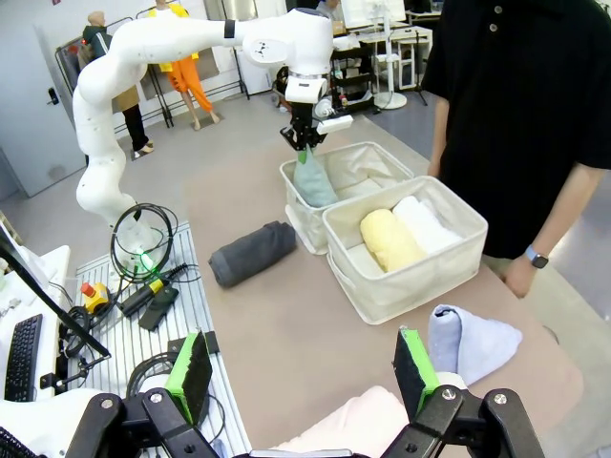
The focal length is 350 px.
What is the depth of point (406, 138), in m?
2.846
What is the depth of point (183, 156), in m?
3.217
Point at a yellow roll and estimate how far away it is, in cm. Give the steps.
Position in the image: (389, 240)
Endpoints: (371, 252), (407, 228)
Size in the image = √((407 - 371)² + (252 - 228)²) = 43 px
Real size ≈ 9.3 cm
Distance = focal length · real size / size in the image = 350 · 9.3 / 43 = 75.7 cm
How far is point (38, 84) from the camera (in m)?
2.757
